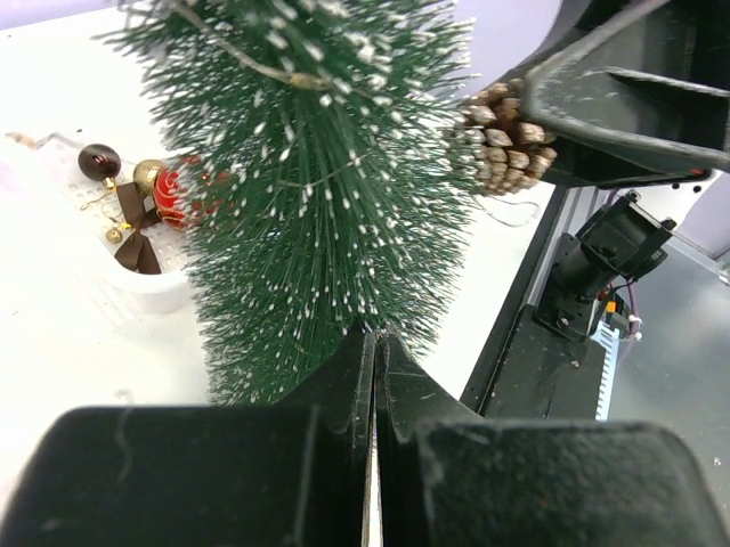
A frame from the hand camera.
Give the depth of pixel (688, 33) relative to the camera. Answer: Approximately 6.4in
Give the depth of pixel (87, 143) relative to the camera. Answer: Approximately 18.7in
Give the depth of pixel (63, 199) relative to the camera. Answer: Approximately 16.8in
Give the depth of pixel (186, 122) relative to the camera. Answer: Approximately 4.8in
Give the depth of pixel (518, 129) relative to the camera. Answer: Approximately 5.5in
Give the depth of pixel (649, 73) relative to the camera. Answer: Approximately 6.1in
